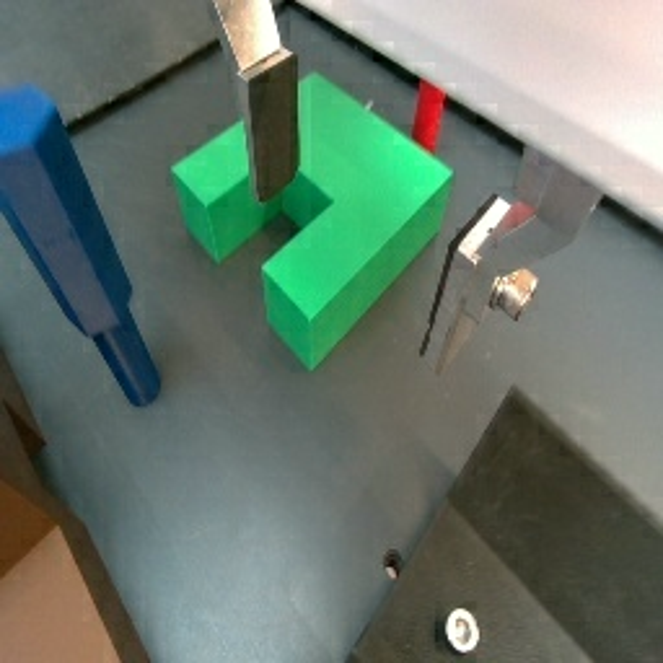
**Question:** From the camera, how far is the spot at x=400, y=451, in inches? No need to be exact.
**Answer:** 7 inches.

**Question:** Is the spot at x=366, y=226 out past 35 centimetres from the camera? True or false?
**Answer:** False.

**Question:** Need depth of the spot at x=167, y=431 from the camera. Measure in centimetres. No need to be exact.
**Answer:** 17 centimetres.

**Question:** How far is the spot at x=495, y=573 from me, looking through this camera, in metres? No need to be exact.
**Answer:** 0.14 metres.

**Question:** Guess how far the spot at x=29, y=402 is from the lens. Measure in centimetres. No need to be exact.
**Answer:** 18 centimetres.

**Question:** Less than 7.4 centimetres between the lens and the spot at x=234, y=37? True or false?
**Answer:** False.

